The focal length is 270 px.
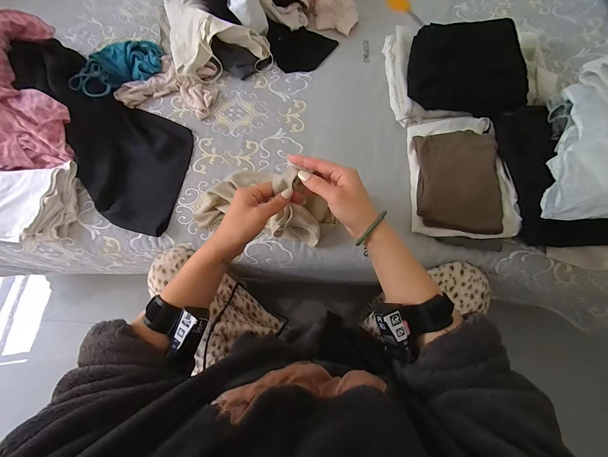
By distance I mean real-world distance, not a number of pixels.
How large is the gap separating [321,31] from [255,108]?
32.9 centimetres

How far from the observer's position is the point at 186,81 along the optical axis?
71.9 cm

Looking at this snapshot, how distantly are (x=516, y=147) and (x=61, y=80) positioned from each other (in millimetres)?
1075

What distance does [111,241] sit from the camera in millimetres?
615

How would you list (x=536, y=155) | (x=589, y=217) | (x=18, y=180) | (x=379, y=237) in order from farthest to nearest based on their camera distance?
(x=18, y=180)
(x=536, y=155)
(x=589, y=217)
(x=379, y=237)

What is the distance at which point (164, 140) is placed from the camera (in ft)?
2.243

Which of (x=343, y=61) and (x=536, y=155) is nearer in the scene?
(x=536, y=155)

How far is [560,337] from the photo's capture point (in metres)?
1.308

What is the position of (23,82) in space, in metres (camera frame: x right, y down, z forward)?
(-0.705, -0.365, 0.677)

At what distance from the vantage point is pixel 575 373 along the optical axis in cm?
125.6

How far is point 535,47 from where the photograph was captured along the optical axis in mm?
656

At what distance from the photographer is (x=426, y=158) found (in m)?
0.594

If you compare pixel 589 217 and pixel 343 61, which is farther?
pixel 343 61

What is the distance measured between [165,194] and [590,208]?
2.598 feet

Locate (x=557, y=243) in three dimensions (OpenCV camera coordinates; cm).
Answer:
(48.6, 2.8, 51.7)

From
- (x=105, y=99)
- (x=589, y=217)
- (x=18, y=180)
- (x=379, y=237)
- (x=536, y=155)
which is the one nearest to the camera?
(x=379, y=237)

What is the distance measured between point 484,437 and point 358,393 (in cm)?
11.2

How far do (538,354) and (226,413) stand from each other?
1893mm

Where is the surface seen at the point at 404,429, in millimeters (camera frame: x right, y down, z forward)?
(95, 189, 255)

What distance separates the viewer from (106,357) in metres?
0.303

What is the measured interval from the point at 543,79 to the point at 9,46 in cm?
128.1

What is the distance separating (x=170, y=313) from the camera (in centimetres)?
34.5
